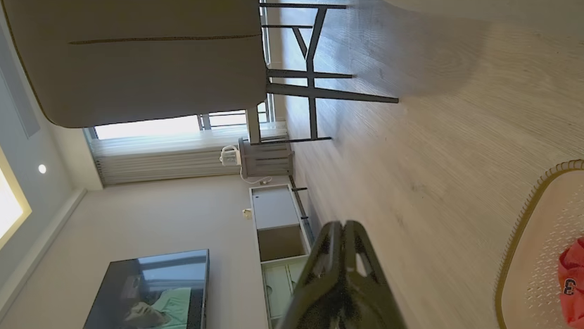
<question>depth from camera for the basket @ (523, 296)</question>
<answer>43.7 centimeters</answer>
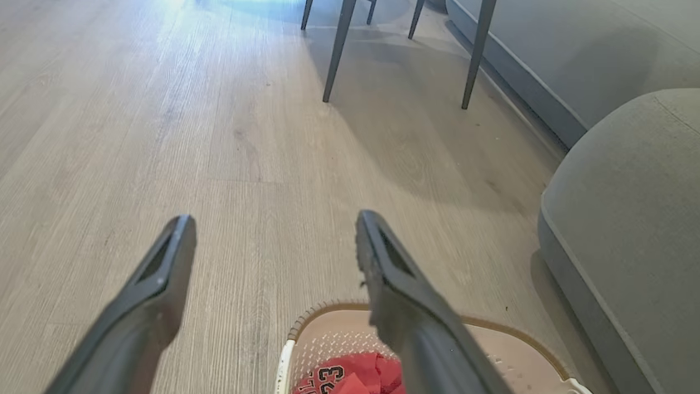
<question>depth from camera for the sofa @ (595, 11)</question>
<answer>96.0 centimeters</answer>
